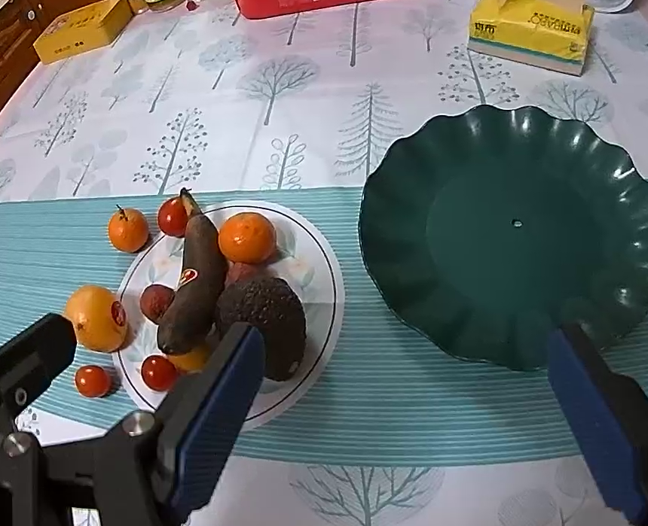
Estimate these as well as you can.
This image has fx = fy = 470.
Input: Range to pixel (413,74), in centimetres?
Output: about 46.0 centimetres
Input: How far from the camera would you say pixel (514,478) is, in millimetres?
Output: about 249 millimetres
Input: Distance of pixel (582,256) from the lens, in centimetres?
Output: about 30.5 centimetres
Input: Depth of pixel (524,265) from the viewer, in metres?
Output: about 0.315 metres
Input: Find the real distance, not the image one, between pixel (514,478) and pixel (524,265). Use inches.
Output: about 6.1 inches
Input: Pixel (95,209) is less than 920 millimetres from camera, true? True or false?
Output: true
